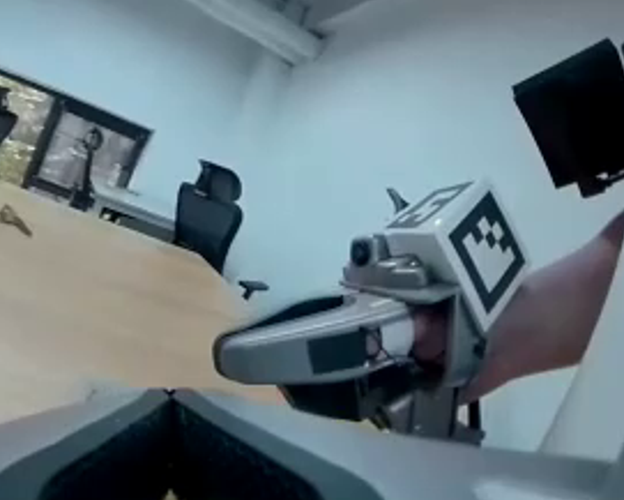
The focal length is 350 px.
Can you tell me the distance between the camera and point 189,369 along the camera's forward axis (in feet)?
1.62

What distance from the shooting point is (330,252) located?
200.7cm

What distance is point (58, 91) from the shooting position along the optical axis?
2142 millimetres

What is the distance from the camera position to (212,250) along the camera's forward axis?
1.67 metres

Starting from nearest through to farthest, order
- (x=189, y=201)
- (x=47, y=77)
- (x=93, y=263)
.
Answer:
(x=93, y=263) → (x=189, y=201) → (x=47, y=77)

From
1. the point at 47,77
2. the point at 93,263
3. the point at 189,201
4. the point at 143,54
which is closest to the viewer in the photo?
the point at 93,263

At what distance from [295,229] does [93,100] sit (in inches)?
79.21

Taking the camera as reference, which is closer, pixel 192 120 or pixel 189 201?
pixel 189 201

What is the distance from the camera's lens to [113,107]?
2.46 m

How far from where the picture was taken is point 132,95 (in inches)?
98.89

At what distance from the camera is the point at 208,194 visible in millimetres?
1670

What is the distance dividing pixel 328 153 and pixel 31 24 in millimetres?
2616

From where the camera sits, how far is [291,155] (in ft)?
8.28

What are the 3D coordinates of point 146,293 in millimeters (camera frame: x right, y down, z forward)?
(-338, 101, 678)

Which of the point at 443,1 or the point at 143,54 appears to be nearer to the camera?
the point at 443,1

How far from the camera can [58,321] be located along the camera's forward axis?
391 millimetres

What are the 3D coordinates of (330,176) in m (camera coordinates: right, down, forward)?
(0.121, -0.437, 2.165)

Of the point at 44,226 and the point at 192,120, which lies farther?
the point at 192,120

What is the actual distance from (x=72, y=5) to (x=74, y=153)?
134.0 centimetres

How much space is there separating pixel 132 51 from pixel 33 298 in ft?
9.41

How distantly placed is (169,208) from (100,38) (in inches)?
64.24

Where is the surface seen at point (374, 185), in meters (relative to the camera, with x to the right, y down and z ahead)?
(0.329, -0.327, 1.906)

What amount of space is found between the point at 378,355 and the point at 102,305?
0.49 meters
